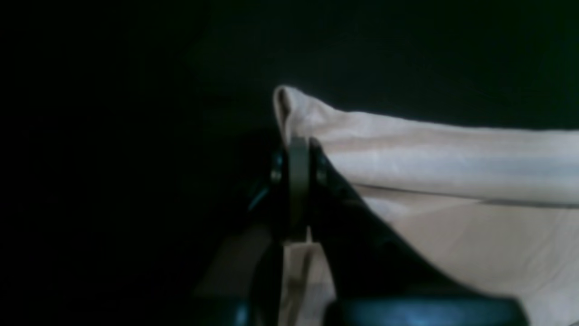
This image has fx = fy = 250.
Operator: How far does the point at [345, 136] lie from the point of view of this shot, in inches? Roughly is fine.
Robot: Its depth is about 6 in.
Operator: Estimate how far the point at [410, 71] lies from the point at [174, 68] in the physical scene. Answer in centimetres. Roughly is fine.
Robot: My estimate is 15 cm.
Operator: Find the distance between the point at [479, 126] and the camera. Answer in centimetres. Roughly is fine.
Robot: Roughly 16 cm from the viewpoint.
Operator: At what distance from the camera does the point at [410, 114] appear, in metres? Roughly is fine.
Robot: Maybe 0.16 m.
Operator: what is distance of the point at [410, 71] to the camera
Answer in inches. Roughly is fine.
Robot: I'd say 6 in.
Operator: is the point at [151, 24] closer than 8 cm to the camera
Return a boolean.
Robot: false
